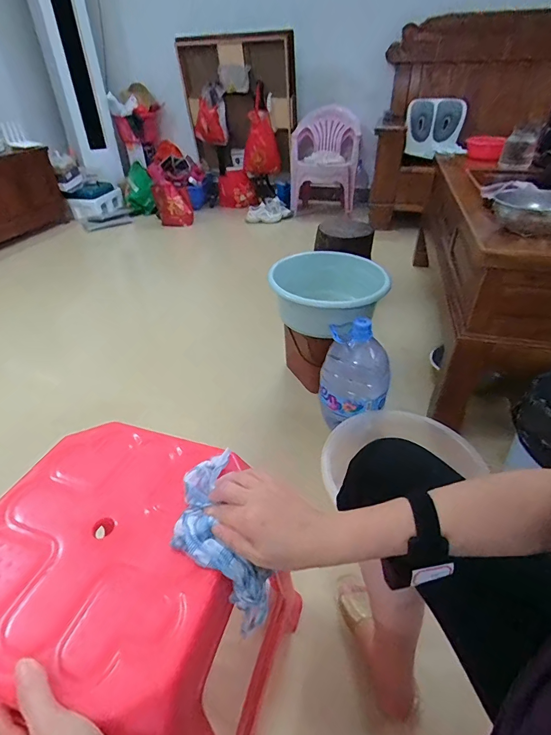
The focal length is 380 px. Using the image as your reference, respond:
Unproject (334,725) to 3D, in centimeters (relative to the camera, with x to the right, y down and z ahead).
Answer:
(9.7, 58.9, 62.2)

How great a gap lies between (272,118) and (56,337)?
1.952 metres

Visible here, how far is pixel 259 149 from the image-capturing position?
7.713ft

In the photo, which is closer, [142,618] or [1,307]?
[142,618]

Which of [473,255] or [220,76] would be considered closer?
[473,255]

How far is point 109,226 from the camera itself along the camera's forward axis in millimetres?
2405

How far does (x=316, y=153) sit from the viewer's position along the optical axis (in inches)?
90.56

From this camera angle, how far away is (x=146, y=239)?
99.32 inches

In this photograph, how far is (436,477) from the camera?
524 mm

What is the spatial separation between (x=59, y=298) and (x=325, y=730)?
2621 mm

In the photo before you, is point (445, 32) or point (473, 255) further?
point (445, 32)

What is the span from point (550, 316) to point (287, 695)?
0.950 meters

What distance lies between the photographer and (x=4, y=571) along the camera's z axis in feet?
1.211

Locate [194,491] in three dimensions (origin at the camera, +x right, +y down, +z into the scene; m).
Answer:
(-0.090, 0.138, 0.418)

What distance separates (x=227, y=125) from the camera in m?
2.347

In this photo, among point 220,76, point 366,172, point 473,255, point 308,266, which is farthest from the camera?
point 366,172

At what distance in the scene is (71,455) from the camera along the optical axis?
0.483 m

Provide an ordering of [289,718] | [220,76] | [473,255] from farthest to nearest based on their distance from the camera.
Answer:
[220,76]
[473,255]
[289,718]

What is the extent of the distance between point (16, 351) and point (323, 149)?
2.273 meters

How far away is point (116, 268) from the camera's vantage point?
2.581 metres

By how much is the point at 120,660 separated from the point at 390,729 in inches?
21.74

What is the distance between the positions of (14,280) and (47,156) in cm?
74.5

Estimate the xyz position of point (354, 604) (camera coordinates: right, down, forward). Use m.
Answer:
(0.150, 0.448, 0.715)
